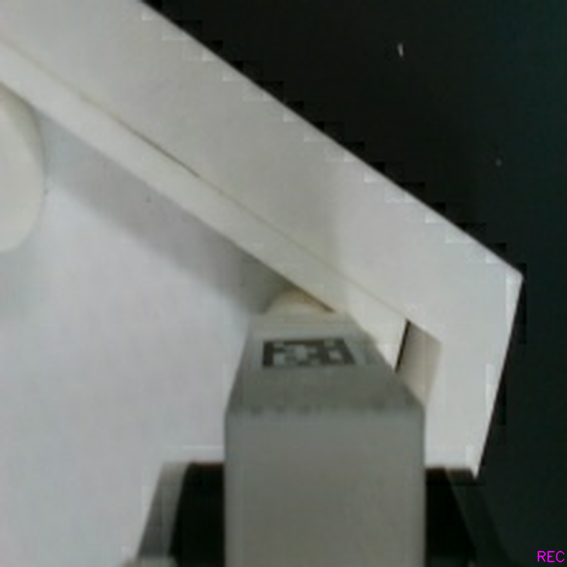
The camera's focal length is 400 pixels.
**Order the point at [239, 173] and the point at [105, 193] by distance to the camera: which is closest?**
the point at [239, 173]

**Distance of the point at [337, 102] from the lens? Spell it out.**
six inches

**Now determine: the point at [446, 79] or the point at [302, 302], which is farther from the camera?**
the point at [446, 79]

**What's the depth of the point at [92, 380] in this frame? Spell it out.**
six inches

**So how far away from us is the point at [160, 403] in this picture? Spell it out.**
six inches

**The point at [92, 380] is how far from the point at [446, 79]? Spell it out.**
six inches

